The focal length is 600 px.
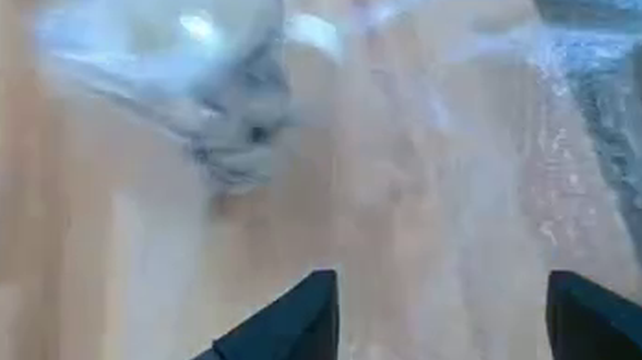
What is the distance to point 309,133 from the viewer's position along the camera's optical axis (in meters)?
0.354

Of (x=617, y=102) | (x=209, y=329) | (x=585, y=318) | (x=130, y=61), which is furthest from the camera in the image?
(x=617, y=102)

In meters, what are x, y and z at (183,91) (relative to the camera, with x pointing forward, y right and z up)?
(0.242, -0.053, 0.034)

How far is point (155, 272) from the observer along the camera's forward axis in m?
0.321

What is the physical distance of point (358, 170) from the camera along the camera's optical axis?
33.9cm

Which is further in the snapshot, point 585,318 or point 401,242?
point 401,242

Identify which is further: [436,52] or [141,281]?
[436,52]

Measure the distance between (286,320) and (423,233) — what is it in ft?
0.788

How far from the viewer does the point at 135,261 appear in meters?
0.325

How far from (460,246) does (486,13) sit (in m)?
0.169

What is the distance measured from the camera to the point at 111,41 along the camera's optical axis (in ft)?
0.828

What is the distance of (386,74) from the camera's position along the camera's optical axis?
0.371m

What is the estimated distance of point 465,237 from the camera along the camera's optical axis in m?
0.311

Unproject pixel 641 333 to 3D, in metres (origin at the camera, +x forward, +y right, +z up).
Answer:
(0.073, 0.042, -0.020)

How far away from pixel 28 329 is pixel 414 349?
0.191 metres

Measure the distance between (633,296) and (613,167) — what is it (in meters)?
0.077

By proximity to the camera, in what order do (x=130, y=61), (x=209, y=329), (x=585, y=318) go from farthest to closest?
(x=209, y=329), (x=130, y=61), (x=585, y=318)

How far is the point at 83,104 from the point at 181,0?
0.149 m

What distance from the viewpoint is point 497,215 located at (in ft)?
1.035

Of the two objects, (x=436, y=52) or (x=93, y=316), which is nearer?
(x=93, y=316)

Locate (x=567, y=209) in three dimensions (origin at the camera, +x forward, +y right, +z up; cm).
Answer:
(31.3, 13.5, -1.6)

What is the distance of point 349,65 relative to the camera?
0.377m

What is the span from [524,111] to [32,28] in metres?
0.322
